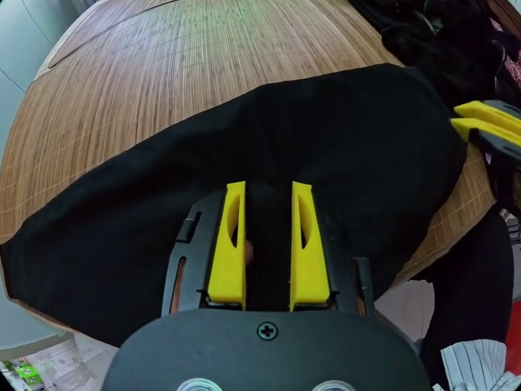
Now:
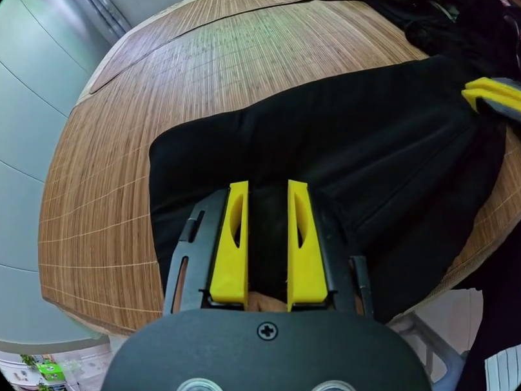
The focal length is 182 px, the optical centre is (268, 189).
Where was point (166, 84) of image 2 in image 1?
[126, 61]
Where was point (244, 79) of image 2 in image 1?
[208, 62]
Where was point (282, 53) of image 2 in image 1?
[252, 38]
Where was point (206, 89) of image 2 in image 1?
[166, 69]
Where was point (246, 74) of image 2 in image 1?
[211, 57]
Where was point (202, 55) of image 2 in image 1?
[167, 31]
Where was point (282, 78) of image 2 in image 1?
[248, 65]
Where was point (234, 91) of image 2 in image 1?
[195, 74]
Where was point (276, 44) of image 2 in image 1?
[248, 28]
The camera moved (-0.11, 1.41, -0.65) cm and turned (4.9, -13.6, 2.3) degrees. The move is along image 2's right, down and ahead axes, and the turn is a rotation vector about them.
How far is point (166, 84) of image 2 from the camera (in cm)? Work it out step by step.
Match in image 1: (126, 61)
Lens distortion: too large to triangulate
Depth by eye ≈ 37.9 cm
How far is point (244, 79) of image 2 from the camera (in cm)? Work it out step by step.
Match in image 1: (208, 62)
Lens distortion: too large to triangulate
Depth by eye ≈ 32.0 cm
